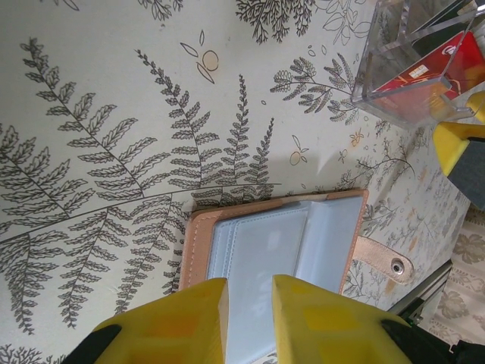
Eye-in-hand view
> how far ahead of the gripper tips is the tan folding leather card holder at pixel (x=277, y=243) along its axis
2.2 in.
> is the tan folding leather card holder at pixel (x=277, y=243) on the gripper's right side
Yes
